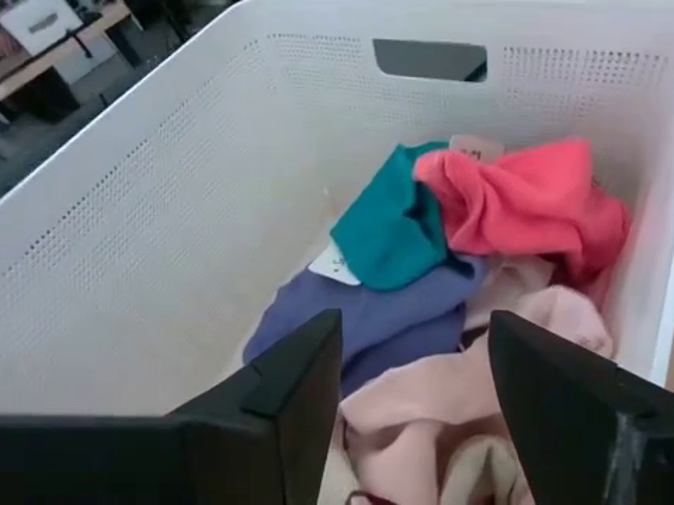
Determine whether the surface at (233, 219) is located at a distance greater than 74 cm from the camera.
no

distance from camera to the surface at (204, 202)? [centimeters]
32.8 cm

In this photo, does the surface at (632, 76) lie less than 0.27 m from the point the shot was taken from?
yes

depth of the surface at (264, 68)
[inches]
12.4 in

